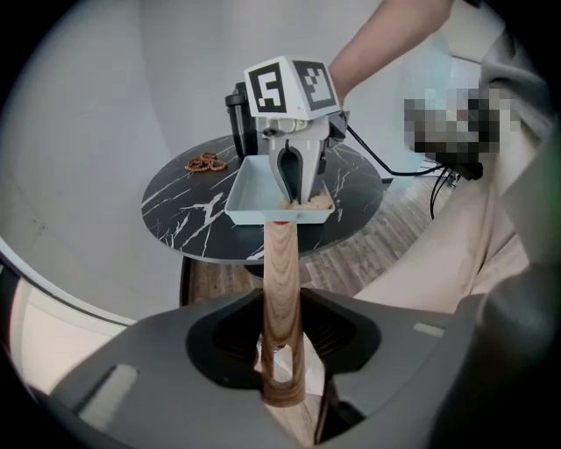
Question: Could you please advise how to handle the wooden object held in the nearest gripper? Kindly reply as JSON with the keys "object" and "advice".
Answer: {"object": "wooden object in the nearest gripper", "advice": "Keep a firm, steady grip on it and move it slowly so that it does not knock the tray or the other gripper."}

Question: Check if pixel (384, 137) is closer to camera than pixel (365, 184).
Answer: No

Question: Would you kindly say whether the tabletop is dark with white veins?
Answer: Yes, it is.

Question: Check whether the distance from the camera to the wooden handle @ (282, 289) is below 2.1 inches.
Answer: No

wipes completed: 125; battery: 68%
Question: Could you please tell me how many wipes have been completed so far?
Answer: 125 wipes

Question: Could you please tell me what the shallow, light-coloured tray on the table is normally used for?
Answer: Holding or carrying small items

